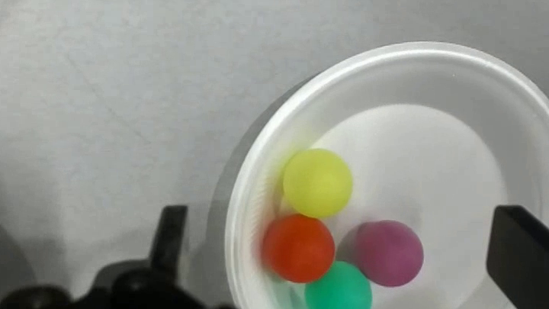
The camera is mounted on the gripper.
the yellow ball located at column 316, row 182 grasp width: 4 centimetres.
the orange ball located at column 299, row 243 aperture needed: 4 centimetres.
